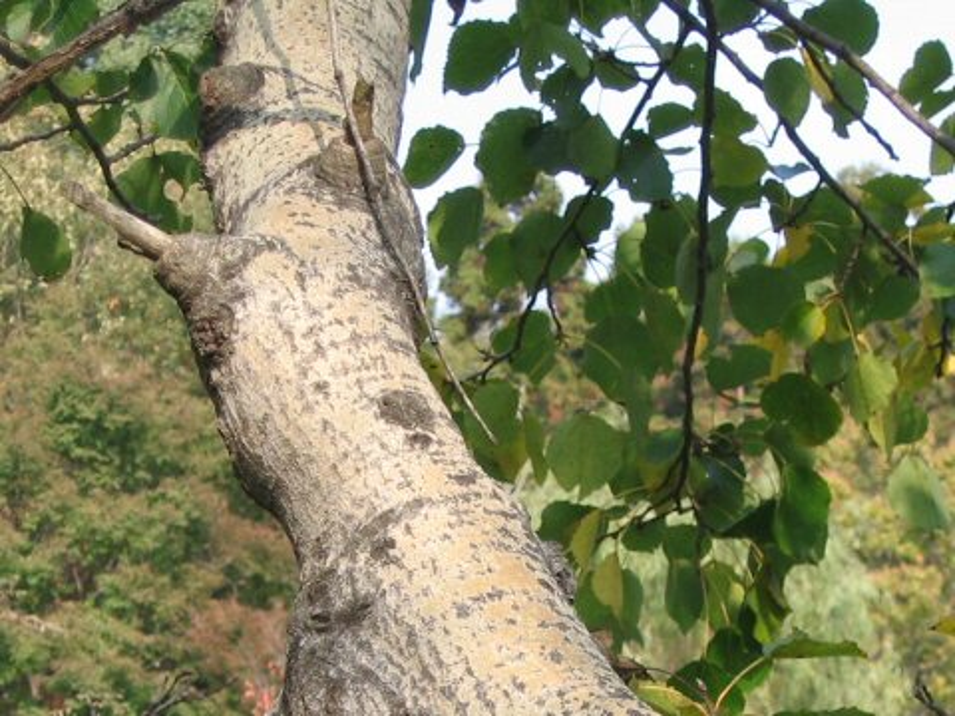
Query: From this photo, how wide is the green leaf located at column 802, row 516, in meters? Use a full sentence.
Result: The width of the green leaf located at column 802, row 516 is 0.04 m.
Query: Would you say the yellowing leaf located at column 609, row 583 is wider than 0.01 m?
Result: yes
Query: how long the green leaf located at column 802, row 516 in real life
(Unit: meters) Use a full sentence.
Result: The estimated length of the green leaf located at column 802, row 516 is 0.07 m.
